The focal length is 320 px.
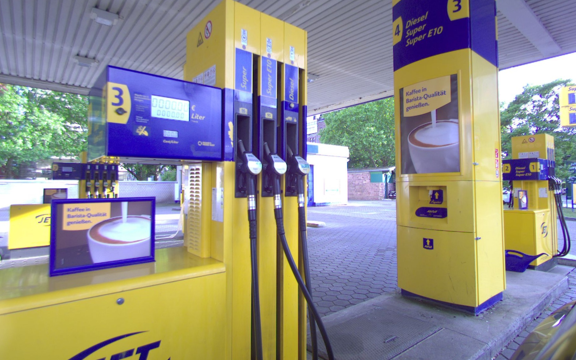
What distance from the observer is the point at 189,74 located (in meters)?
1.32

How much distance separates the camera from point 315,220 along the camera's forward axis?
13802mm

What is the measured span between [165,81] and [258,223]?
1104 cm

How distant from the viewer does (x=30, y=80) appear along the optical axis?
10156mm

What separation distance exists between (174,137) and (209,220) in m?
7.83

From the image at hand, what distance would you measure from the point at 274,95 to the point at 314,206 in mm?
21493

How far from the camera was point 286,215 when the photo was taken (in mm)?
10717

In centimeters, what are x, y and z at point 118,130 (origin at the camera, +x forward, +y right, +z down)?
(132, -71, -20)

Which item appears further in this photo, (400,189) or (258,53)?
(400,189)

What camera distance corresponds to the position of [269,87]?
181 centimetres

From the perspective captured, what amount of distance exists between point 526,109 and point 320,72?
3113 cm

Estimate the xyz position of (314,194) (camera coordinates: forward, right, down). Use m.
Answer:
(23.60, 1.95, 1.01)

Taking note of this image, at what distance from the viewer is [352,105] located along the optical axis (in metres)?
13.0

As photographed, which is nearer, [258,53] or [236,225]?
[258,53]

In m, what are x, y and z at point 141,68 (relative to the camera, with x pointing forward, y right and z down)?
(1.36, -0.63, -0.46)

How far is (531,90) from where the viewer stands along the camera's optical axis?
22569 millimetres

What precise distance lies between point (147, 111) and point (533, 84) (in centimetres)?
2890

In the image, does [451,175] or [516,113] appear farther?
[516,113]

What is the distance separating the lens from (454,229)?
11.4m

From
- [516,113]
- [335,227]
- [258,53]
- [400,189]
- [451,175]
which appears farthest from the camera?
[516,113]

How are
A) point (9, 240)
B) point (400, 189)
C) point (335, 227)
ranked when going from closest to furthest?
point (400, 189) < point (9, 240) < point (335, 227)

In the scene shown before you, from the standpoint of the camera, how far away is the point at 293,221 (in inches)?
429

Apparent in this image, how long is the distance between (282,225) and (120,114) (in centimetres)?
948
